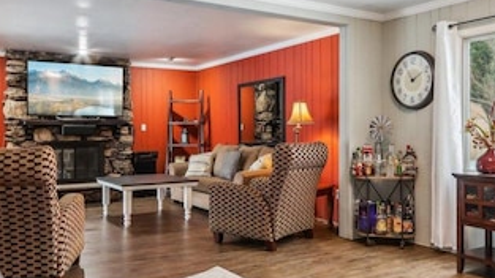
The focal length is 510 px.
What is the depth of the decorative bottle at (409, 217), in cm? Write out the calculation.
Endpoints: (408, 195), (408, 234)
True span: about 39.0 cm
Span in pixels = 234 - 195 = 39 px
Depth = focal length * true span / span in pixels = 510 * 39.0 / 39 = 510.0 cm
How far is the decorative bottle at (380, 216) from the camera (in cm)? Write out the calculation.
Endpoints: (381, 202), (381, 234)
True span: about 32.3 cm
Span in pixels = 234 - 202 = 32 px
Depth = focal length * true span / span in pixels = 510 * 32.3 / 32 = 514.8 cm
